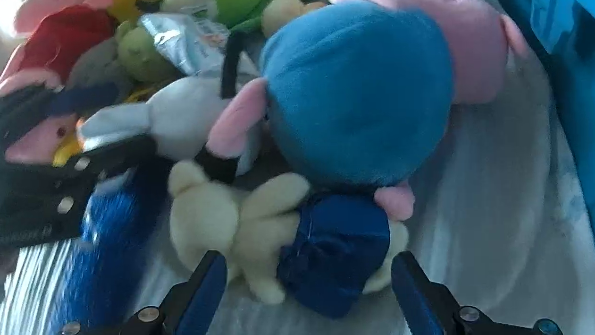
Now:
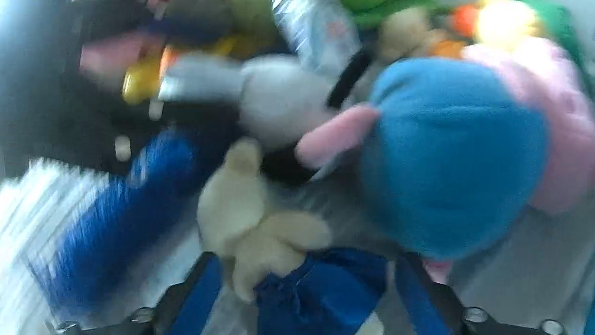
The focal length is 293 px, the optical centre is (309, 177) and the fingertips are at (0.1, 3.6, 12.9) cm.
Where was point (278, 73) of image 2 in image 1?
[171, 89]
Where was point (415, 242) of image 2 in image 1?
[358, 172]
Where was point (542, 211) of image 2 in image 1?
[477, 103]
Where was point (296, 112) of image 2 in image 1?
[198, 116]
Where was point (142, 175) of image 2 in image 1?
[93, 235]
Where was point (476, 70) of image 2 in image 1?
[343, 1]
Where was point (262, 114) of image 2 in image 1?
[172, 130]
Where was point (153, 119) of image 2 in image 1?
[80, 169]
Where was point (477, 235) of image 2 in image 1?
[413, 137]
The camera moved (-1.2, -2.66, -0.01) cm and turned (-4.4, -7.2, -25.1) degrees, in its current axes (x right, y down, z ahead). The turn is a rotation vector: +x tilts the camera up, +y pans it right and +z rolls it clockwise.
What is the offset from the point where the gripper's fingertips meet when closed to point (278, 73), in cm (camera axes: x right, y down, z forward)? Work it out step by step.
Same point in image 1: (171, 89)
Lens distortion: too large to triangulate
Depth ≈ 14.1 cm
Right of the camera ≈ -1.6 cm
Down from the camera ≈ -5.3 cm
Offset = (right, down, depth) − fingertips = (-1.6, -5.3, 14.1) − (0.1, 3.6, 12.9) = (-1.7, -8.9, 1.2) cm
Would the fingertips close on that exact spot? no
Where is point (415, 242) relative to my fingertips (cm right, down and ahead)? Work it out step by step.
Same point in image 1: (358, 172)
Lens distortion: small
With the camera's turn undone = (358, 172) rotated by (4.4, 7.2, 25.1) degrees = (398, 180)
Disparity in y = 180 − 242 = -62 px
Pixels from centre = 180 − 177 = 3 px
Depth = (focal length × move down − pixels from centre × move ahead) / disparity = (293 × (-2.66) − 3 × (-0.01)) / (-62) = (-779.38 − (-0.03)) / (-62) = -779.35 / (-62) = 12.6 cm
Right of the camera ≈ 4.9 cm
Down from the camera ≈ 3.0 cm
Offset = (right, down, depth) − fingertips = (4.9, 3.0, 12.6) − (0.1, 3.6, 12.9) = (4.8, -0.6, -0.3) cm
Would the fingertips close on that exact spot? maybe
